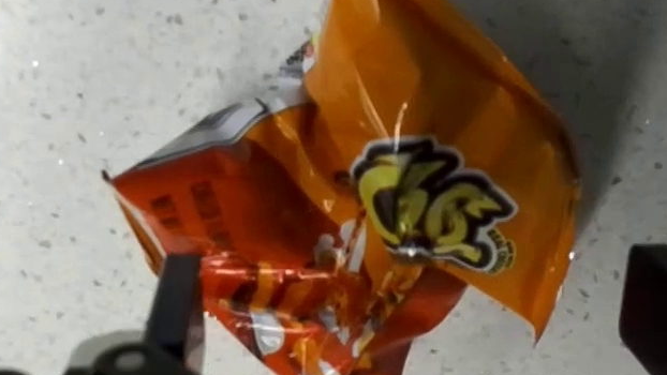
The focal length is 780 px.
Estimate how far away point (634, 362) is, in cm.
24.8
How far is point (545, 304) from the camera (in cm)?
19.4
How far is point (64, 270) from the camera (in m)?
0.241
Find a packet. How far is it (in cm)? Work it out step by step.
Location: (367, 193)
Endpoints: (239, 339), (518, 71)
Size in pixels = √((518 − 239)² + (339 − 71)²) = 387 px
True size ≈ 9.1 cm
Distance = focal length × true size ÷ size in pixels = 780 × 9.1 ÷ 387 = 18.3 cm
